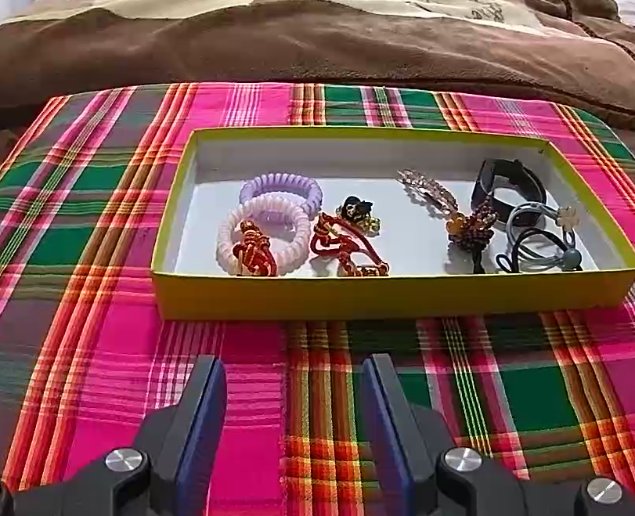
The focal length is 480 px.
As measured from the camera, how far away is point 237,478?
183 millimetres

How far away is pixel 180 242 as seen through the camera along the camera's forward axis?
282 mm

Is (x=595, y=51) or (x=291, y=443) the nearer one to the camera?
(x=291, y=443)

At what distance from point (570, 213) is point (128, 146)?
341mm

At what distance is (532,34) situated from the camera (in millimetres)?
918

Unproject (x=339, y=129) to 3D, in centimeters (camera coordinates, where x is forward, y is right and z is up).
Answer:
(33.9, 1.6, 9.2)

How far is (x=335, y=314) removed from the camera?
0.243 metres

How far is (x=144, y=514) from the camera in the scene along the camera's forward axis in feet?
0.223

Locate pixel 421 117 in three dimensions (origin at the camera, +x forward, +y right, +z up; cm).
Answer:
(42.7, 9.8, 13.0)

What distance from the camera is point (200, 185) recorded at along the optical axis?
13.00 inches

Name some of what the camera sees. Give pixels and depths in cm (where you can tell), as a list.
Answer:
- small black-and-gold charm (356, 210): 29.5 cm
- red knotted cord (256, 251)
- beaded clip (423, 189): 33.2 cm

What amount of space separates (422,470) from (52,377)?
0.651 ft

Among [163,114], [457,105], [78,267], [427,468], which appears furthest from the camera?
[457,105]

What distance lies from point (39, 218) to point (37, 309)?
0.299 ft

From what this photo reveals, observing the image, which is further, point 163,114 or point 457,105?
point 457,105

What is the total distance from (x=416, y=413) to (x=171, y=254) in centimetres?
19.3

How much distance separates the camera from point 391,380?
107mm

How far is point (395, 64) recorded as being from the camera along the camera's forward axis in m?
0.741
